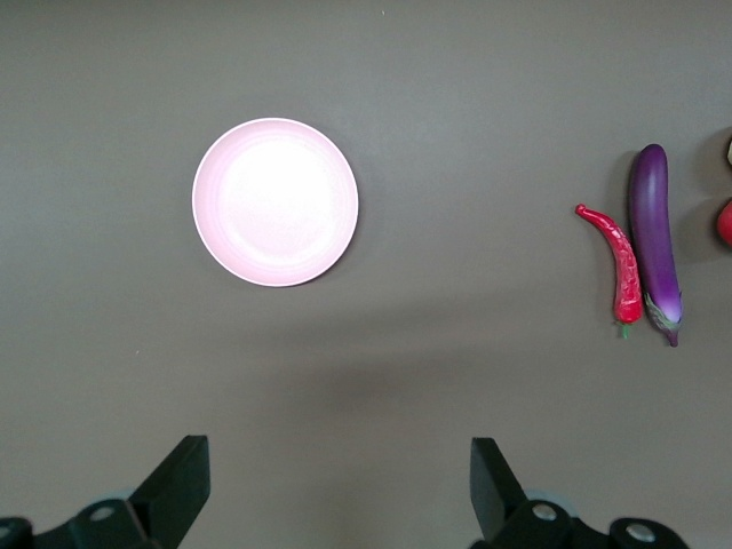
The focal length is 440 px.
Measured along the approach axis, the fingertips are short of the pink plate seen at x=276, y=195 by 15.4 in.
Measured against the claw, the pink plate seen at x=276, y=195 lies left.
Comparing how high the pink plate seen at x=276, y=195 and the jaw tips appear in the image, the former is higher.
